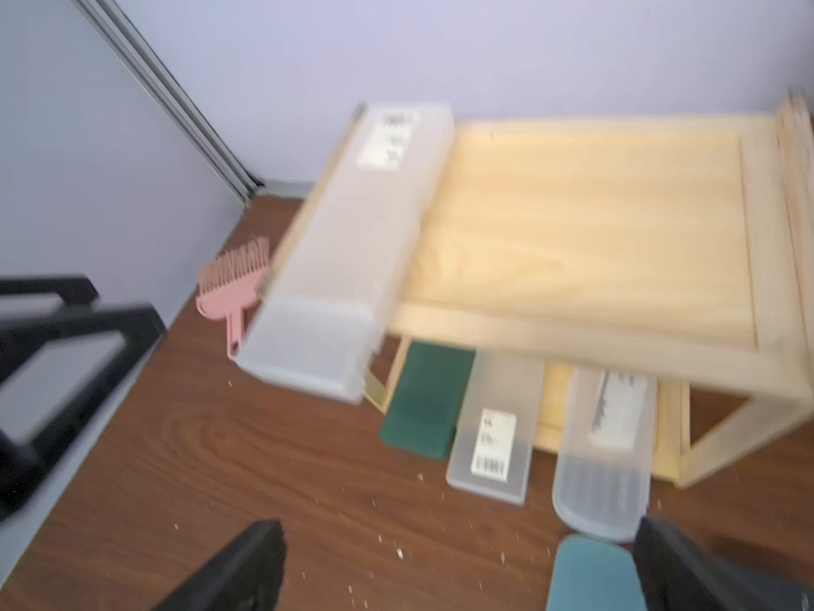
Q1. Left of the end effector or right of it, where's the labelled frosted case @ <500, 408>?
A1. right

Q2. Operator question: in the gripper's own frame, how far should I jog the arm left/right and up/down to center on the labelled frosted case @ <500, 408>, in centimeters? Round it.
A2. right: 6cm and down: 15cm

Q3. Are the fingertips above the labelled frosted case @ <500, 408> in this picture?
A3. no

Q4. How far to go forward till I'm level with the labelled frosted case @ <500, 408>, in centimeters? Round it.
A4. 24cm

